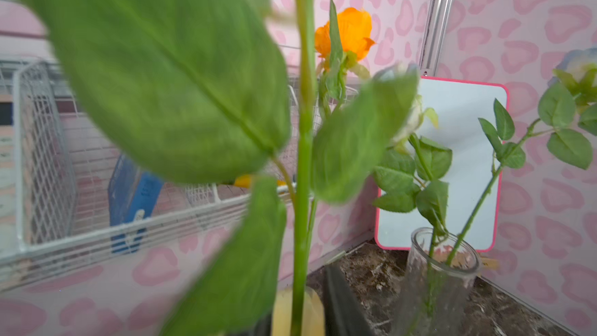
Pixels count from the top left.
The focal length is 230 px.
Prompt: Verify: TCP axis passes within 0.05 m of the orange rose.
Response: No.

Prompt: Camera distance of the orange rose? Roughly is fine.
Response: About 0.25 m.

